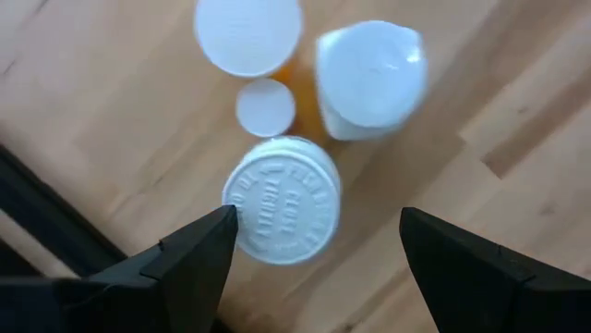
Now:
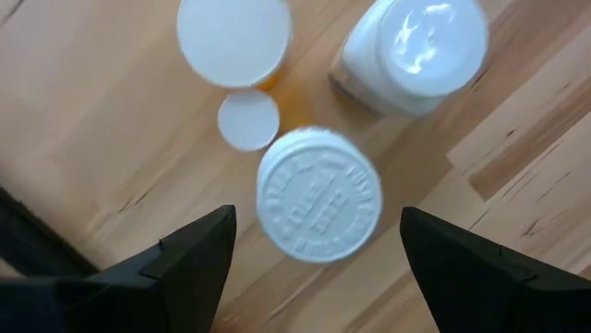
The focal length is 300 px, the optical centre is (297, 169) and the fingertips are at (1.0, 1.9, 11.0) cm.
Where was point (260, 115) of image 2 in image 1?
[275, 102]
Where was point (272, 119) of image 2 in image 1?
[286, 107]
